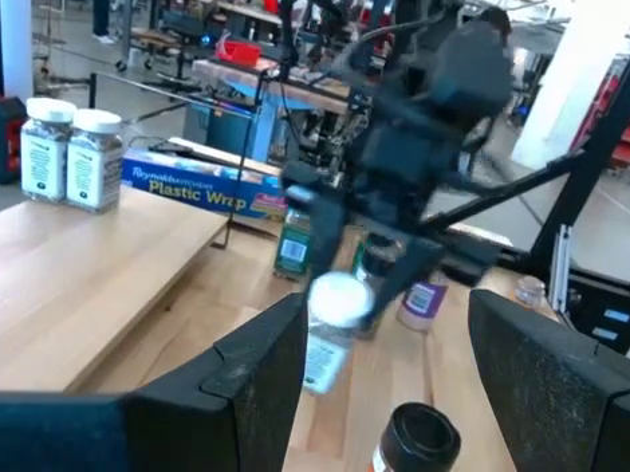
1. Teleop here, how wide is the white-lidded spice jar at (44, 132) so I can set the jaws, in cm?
4.5 cm
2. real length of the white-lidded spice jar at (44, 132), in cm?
10.7 cm
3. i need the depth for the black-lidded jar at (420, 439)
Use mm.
254 mm
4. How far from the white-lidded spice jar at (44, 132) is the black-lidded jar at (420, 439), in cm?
46.1 cm
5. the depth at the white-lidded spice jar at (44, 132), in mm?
445 mm
